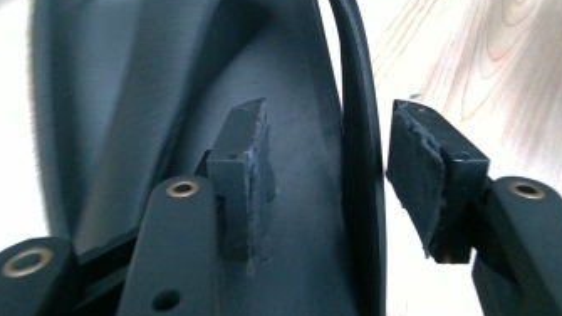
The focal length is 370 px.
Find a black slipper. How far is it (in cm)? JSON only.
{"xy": [166, 63], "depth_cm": 9.6}
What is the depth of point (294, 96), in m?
0.16
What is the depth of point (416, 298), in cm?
15.7
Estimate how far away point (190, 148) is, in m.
0.14
